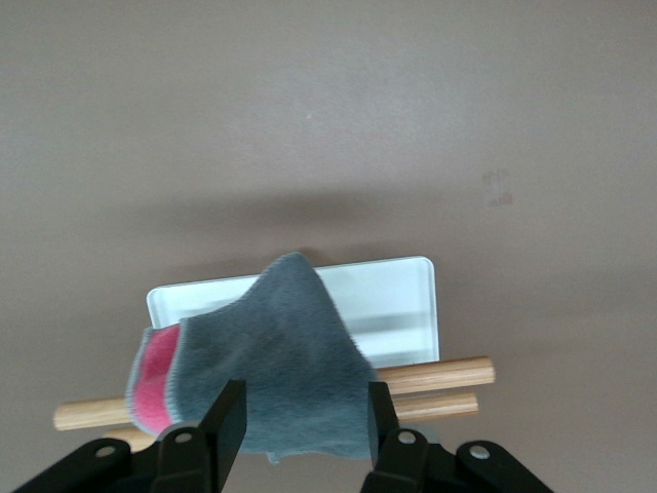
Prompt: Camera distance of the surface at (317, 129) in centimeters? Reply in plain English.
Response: The z-distance from the camera to the surface at (317, 129) is 31.1 cm.

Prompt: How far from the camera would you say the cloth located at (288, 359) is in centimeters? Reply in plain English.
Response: The image puts the cloth located at (288, 359) at a depth of 22.0 cm.

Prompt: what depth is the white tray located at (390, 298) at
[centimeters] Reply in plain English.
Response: The white tray located at (390, 298) lies at roughly 34.0 cm from the camera.

